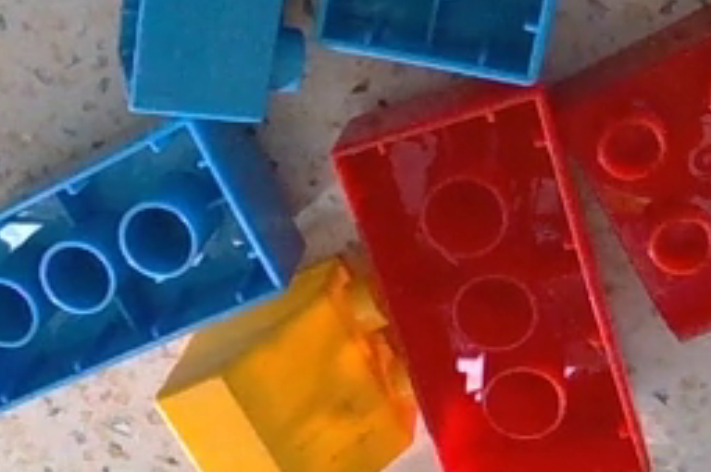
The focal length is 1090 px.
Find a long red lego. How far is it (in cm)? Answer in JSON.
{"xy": [456, 179], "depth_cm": 15.7}
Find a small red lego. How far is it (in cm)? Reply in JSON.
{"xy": [704, 137], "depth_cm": 15.1}
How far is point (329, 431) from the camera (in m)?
0.176
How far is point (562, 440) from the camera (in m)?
0.169
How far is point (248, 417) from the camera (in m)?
0.170
